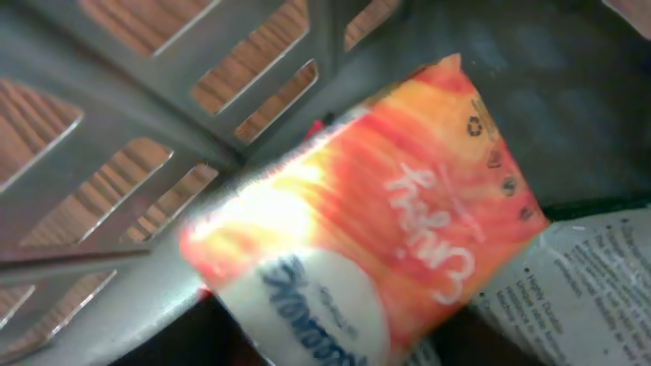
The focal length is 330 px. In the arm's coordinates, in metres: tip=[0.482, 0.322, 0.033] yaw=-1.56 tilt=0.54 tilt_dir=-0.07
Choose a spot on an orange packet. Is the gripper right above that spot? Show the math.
Orange packet: at (376, 215)
Where the gripper would land: (324, 300)
Offset right in the image ~ 0.008 m
Offset up in the image ~ 0.025 m
Image right, in the arm's axes = (cos(yaw), sin(yaw)) = (cos(-1.56), sin(-1.56)) = (0.011, -1.000)
Image up, in the arm's axes = (-sin(yaw), cos(yaw)) = (1.000, 0.011)
Move = offset right * image right + offset up * image up = 0.008 * (0.011, -1.000) + 0.025 * (1.000, 0.011) = (0.025, -0.008) m
Goal = tip + move = (0.482, 0.322) + (0.025, -0.008) = (0.507, 0.314) m
Distance to move = sqrt(0.025**2 + (-0.008)**2) = 0.026 m
Lined up (within 0.02 m)? 0.026 >= 0.02, so no
